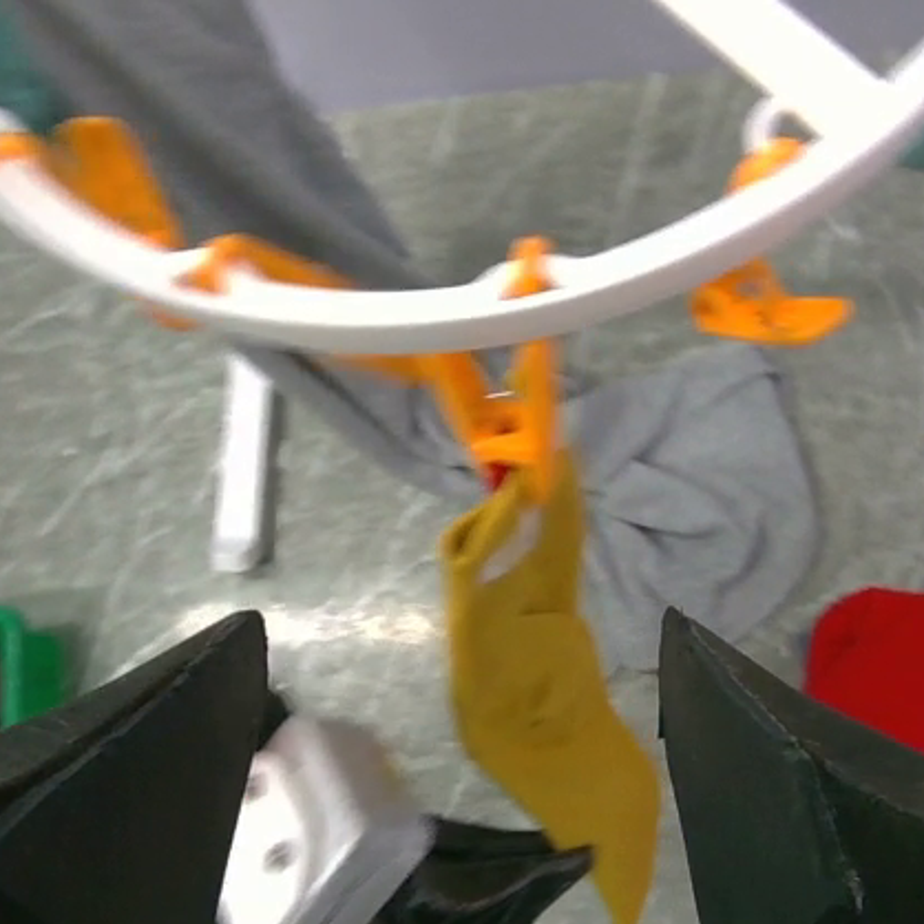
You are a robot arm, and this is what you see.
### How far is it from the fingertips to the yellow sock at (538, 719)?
161 mm

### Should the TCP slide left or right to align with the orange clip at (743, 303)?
Right

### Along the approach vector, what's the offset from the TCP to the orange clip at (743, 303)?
83 mm

